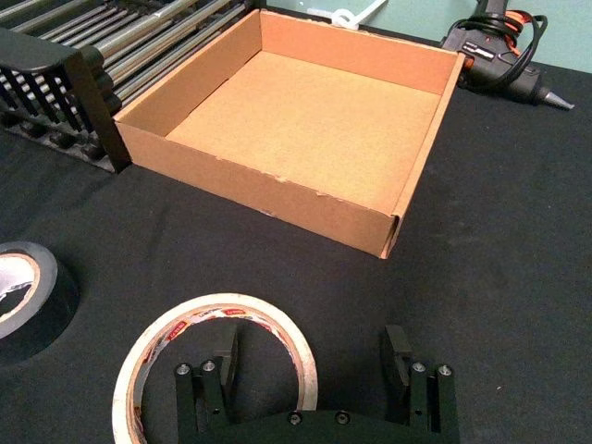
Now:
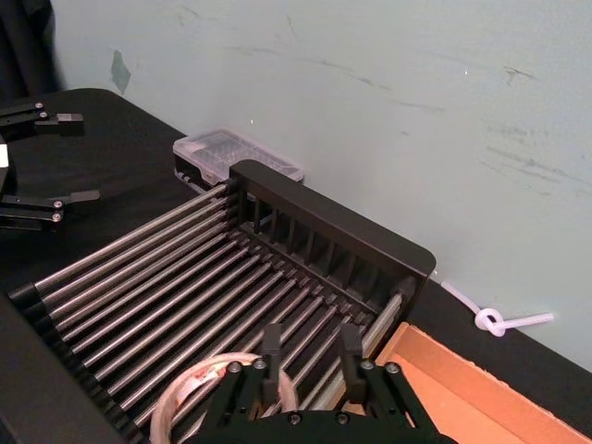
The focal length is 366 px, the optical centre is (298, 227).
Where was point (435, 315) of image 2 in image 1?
hidden
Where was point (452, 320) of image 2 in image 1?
hidden
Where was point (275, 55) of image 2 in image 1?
out of view
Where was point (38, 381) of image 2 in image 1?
out of view
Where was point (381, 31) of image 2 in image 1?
out of view
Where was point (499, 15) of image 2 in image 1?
out of view
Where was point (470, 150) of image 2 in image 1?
out of view
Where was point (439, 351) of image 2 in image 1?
[286, 23]
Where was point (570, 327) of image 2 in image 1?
out of view
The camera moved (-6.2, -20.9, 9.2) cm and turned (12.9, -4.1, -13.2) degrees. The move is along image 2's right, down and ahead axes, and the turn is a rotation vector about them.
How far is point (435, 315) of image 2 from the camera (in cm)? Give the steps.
Same point in image 1: hidden, so can't triangulate
Estimated depth ≈ 36.0 cm
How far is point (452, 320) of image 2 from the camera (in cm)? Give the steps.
Same point in image 1: hidden, so can't triangulate
Estimated depth ≈ 35.8 cm
